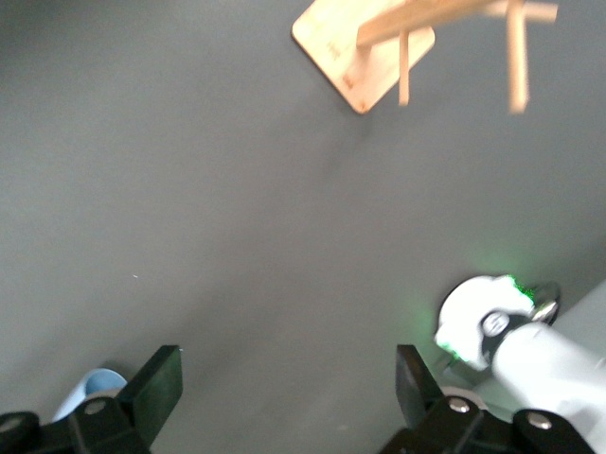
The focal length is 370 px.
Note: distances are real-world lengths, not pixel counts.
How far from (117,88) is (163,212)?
0.180 meters

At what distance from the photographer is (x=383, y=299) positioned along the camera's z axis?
689 mm

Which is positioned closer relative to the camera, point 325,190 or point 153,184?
point 153,184

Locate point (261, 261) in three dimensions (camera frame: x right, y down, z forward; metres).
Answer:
(-0.073, 0.055, 0.612)

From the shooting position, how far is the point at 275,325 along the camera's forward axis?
2.155ft

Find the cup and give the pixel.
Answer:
[87, 391]

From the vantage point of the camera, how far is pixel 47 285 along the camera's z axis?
549 mm

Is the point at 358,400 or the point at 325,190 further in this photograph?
the point at 358,400

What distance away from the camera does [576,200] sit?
0.713m

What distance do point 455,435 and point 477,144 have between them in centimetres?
62.7

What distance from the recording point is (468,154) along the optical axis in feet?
2.069

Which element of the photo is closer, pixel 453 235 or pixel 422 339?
pixel 453 235

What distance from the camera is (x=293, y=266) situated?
0.627 metres

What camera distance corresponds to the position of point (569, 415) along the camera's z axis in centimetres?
49.7

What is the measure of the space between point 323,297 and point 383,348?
0.181m

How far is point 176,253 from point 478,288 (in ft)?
1.789

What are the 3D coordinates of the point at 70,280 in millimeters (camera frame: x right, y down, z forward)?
(-359, 79, 554)

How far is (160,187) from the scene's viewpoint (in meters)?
0.539
